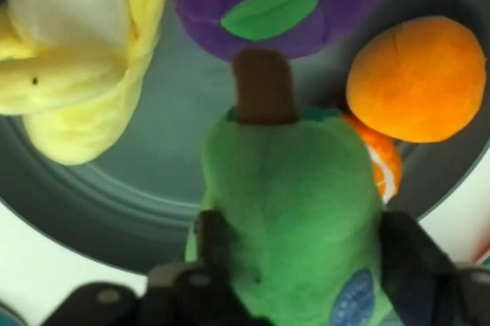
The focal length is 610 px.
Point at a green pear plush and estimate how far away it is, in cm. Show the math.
Location: (291, 189)
Edges: (229, 230), (369, 175)
Apparent size = √((369 - 229)² + (230 - 175)²) = 150 px
Real size ≈ 4.0 cm
Distance from the camera = focal length · real size / apparent size = 610 · 4.0 / 150 = 16.3 cm
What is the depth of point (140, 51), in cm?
23.2
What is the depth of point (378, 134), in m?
0.29
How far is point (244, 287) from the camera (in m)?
0.15
